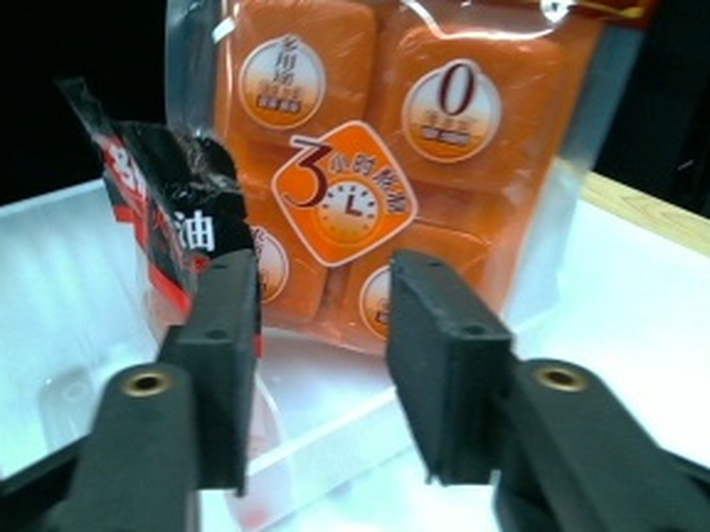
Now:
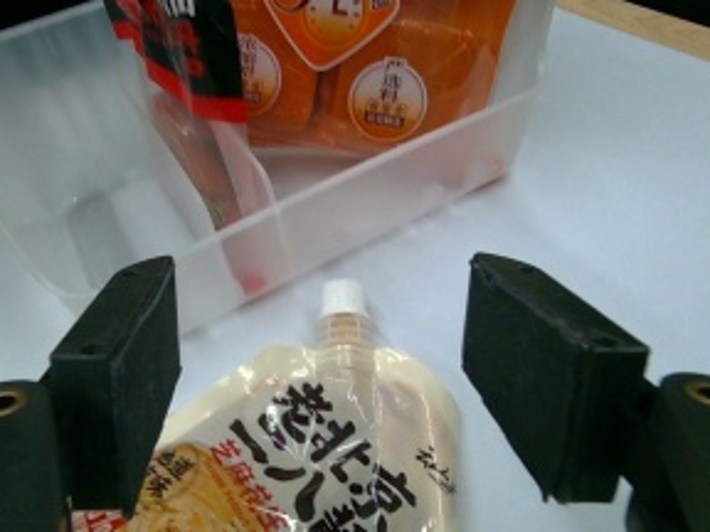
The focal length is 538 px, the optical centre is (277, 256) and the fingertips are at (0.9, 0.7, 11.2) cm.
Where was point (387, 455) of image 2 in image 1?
out of view
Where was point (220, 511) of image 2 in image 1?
out of view
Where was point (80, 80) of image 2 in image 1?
[71, 253]
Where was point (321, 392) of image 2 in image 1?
out of view
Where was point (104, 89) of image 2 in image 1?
[95, 265]
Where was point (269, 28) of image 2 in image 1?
[279, 221]
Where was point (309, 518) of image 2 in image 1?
out of view
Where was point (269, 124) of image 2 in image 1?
[274, 312]
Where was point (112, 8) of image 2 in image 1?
[113, 192]
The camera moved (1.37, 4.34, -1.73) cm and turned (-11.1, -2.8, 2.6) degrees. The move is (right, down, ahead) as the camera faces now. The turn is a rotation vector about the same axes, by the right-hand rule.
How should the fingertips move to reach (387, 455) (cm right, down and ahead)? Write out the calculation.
Match in image 1: out of view, so can't triangulate
Depth ≈ 16.9 cm
Right of the camera = (x − centre x) × depth ÷ focal length = (387 − 277) × 16.9 ÷ 538 = 3.5 cm
Down from the camera = (y − centre y) × depth ÷ focal length = (455 − 256) × 16.9 ÷ 538 = 6.3 cm
From the fingertips = (right, down, depth) − fingertips = (3.5, 6.3, 16.9) − (0.9, 0.7, 11.2) = (2.6, 5.6, 5.7) cm
Is that point where the fingertips would close? no
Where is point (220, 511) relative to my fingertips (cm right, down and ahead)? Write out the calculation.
Match in image 1: out of view, so can't triangulate
Depth ≈ 15.6 cm
Right of the camera = (x − centre x) × depth ÷ focal length = (220 − 277) × 15.6 ÷ 538 = -1.7 cm
Down from the camera = (y − centre y) × depth ÷ focal length = (511 − 256) × 15.6 ÷ 538 = 7.4 cm
From the fingertips = (right, down, depth) − fingertips = (-1.7, 7.4, 15.6) − (0.9, 0.7, 11.2) = (-2.6, 6.7, 4.4) cm
Is that point where the fingertips would close? no
